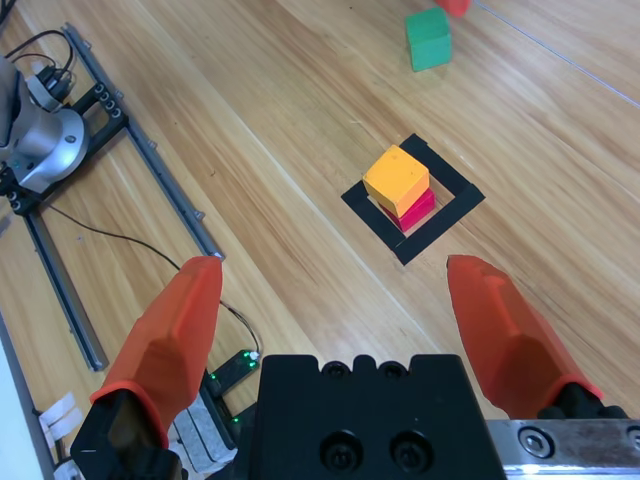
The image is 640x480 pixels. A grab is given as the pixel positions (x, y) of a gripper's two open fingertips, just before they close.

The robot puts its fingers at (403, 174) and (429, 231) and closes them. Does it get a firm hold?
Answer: No

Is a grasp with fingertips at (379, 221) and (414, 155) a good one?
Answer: Yes

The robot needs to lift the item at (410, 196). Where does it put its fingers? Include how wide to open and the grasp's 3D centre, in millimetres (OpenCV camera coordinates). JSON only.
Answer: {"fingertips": [[360, 194], [436, 184]], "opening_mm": 68, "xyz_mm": [70, -53, 352]}

